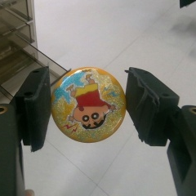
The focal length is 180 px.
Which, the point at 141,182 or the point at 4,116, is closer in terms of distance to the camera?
the point at 4,116

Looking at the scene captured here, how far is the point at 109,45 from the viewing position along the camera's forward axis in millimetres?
331

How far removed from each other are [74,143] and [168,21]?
36.8 centimetres

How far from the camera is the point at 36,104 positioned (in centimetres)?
7.4

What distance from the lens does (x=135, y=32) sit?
1.223 ft

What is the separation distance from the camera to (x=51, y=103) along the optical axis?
3.77 inches

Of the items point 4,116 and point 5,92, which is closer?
point 4,116

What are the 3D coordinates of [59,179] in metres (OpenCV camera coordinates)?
(-0.041, 0.086, 0.183)

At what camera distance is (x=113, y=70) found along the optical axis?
29.4cm

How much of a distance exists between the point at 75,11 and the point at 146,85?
34.7cm

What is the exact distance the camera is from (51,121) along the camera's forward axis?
0.219m

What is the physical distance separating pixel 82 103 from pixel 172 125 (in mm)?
43

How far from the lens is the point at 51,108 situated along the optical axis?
9.5cm

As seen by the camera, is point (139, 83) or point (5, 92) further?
point (5, 92)

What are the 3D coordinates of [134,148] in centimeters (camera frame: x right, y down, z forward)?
(4.3, 6.1, 22.3)

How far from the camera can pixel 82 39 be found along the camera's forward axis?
0.326 m
